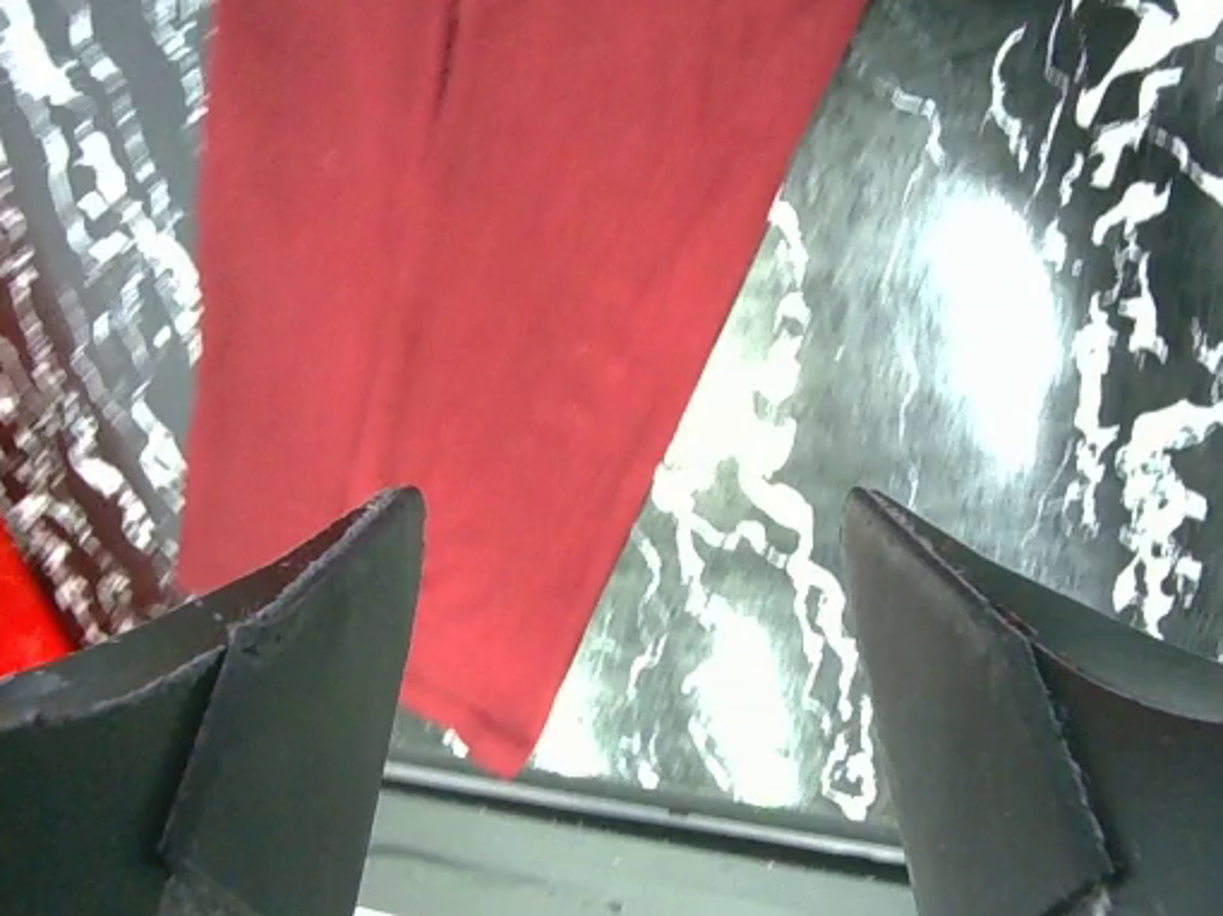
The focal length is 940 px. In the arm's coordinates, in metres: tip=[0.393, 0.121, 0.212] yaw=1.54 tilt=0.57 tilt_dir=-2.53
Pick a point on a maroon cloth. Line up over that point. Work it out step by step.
Maroon cloth: pixel (531, 37)
Going straight down, the gripper lands at: (843, 212)
Error right in the picture ≈ -0.109 m
Error up in the picture ≈ 0.056 m
Picture right, in the arm's axes = (cos(yaw), sin(yaw)) = (cos(1.54), sin(1.54)) = (0.031, 1.000)
Picture up, in the arm's axes = (-sin(yaw), cos(yaw)) = (-1.000, 0.031)
Move = error right · picture right + error up · picture up = -0.109 · (0.031, 1.000) + 0.056 · (-1.000, 0.031) = (-0.059, -0.107) m
New position = tip + move = (0.393, 0.121) + (-0.059, -0.107) = (0.334, 0.014) m
Distance to move = √((-0.059)² + (-0.107)²) = 0.122 m
Lined up before moving (within 0.02 m)? 0.122 ≥ 0.02, so no
